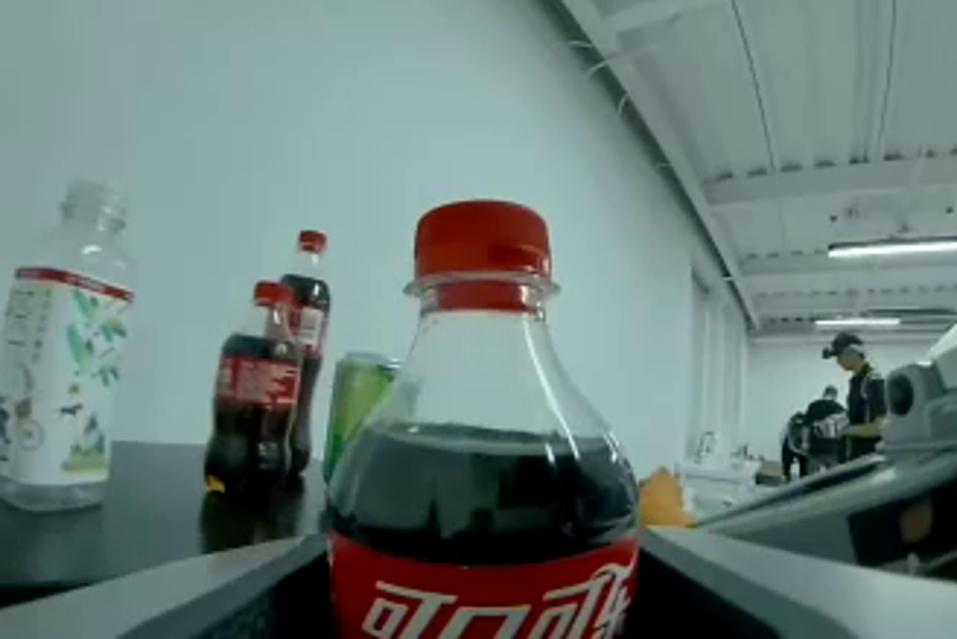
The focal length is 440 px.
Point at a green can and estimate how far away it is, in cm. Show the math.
Location: (363, 377)
Opposite edges: (324, 456), (375, 354)
Size in the image = √((375 - 324)² + (456 - 354)²) = 114 px
Real size ≈ 8.9 cm
Distance = focal length · real size / size in the image = 440 · 8.9 / 114 = 34.4 cm
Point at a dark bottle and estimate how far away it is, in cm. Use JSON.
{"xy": [304, 278], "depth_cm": 41.3}
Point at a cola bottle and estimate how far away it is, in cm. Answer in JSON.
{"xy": [485, 497], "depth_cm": 7.7}
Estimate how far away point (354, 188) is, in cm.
92.7
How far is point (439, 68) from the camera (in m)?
1.131
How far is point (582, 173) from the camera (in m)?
1.768
